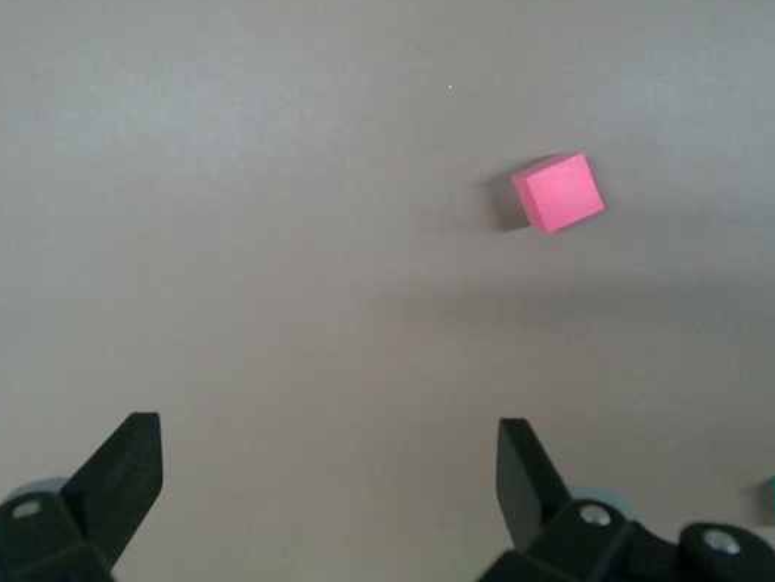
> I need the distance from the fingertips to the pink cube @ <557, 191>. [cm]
44.3
